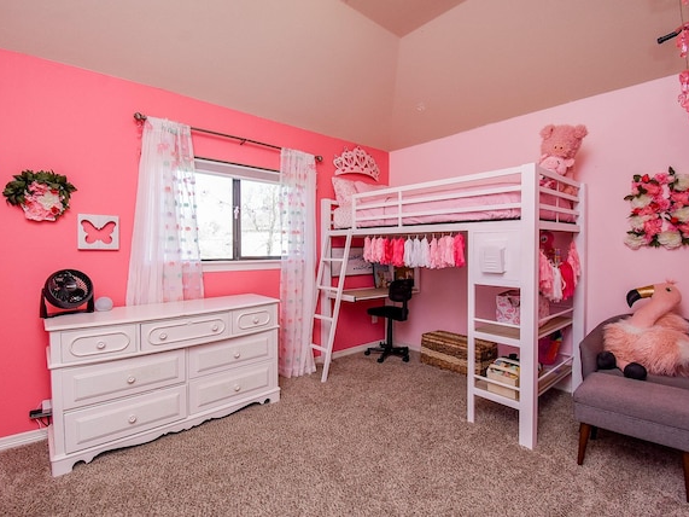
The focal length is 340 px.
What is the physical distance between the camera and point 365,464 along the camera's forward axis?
199 cm

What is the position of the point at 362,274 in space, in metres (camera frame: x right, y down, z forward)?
(0.21, 0.20, 4.18)

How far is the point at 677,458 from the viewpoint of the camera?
6.81 feet

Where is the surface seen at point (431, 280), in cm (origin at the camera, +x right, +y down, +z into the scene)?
(101, 26, 404)

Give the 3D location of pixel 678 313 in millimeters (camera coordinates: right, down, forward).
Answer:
(2433, 402, 2568)

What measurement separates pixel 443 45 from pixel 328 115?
1217 mm

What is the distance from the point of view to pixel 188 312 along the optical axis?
7.58ft

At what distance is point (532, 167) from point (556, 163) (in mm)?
674

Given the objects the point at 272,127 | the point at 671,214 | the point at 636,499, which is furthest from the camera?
the point at 272,127

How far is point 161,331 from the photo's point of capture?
7.21ft

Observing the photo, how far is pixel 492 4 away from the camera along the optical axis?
2.66 metres

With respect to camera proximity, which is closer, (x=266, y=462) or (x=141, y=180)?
(x=266, y=462)

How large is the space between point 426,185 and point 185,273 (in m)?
2.08

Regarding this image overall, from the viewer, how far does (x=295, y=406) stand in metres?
2.70

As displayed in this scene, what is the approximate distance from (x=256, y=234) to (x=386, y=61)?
2.15 metres

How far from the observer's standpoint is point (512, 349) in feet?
11.4

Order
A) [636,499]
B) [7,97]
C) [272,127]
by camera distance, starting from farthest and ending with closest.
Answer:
[272,127], [7,97], [636,499]

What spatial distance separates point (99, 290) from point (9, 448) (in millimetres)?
1089

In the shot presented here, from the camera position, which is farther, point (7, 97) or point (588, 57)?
point (588, 57)

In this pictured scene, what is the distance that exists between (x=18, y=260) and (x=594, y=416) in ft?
11.8

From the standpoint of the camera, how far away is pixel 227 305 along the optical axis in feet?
8.50

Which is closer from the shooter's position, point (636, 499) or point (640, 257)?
point (636, 499)

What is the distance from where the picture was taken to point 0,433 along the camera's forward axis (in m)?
2.10
